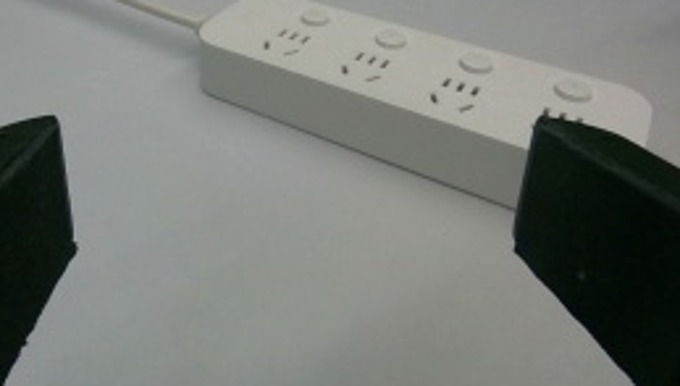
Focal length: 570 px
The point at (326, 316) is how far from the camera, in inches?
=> 7.9 inches
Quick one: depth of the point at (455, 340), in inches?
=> 7.9 inches
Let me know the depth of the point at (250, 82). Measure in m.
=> 0.274 meters
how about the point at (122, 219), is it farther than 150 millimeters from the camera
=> yes
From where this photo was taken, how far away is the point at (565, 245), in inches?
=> 3.8 inches
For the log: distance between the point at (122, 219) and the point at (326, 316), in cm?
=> 9.3 centimeters
